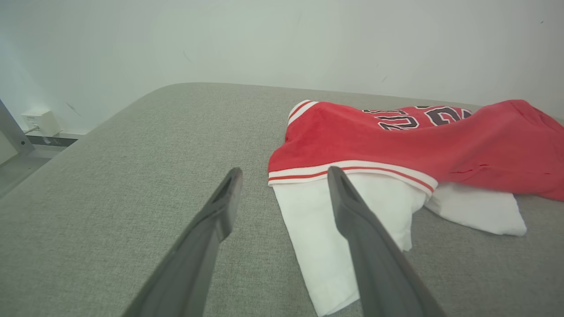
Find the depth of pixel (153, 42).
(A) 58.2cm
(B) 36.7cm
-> A
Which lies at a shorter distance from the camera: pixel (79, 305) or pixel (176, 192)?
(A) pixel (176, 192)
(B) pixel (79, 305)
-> B
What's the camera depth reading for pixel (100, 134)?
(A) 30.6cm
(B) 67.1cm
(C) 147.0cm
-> A
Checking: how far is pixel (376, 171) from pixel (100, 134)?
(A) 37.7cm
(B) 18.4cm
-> A
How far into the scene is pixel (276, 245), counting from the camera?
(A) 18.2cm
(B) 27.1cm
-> A
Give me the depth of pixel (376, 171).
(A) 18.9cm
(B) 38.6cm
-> A
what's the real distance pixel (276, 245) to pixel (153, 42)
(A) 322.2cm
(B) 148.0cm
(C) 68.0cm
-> C
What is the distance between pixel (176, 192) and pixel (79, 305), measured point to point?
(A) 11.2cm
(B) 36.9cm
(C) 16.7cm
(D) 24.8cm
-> A
